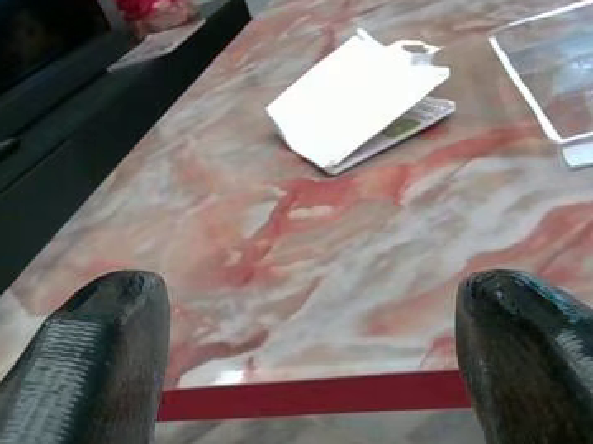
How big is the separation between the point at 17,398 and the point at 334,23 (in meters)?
0.650

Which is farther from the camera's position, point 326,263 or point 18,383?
point 326,263

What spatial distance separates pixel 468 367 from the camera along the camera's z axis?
0.102 m

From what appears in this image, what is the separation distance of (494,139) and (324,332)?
15.1 cm

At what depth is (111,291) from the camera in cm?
8.3

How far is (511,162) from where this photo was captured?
0.321m

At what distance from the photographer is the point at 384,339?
244 millimetres

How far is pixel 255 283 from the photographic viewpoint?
306mm

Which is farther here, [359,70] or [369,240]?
[359,70]

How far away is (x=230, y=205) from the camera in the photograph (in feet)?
1.282

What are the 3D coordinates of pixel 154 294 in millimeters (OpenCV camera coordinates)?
(-20, 10, 93)

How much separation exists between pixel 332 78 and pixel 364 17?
0.809 feet

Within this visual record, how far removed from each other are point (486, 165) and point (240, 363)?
0.155 m

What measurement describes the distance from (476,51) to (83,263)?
0.958 ft

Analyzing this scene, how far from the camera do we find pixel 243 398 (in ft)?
0.828

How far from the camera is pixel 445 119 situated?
38.6 cm

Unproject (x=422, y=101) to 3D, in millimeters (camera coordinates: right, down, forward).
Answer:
(71, -69, 387)

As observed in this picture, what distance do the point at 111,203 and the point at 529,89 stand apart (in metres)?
0.279

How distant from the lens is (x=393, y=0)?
673 millimetres

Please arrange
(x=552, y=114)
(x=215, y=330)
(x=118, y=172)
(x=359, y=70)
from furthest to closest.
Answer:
(x=118, y=172) → (x=359, y=70) → (x=552, y=114) → (x=215, y=330)

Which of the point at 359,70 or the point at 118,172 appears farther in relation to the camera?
the point at 118,172

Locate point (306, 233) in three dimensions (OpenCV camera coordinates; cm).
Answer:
(0.4, 0.5, 33.0)

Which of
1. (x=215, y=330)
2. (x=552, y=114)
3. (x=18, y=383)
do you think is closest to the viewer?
(x=18, y=383)
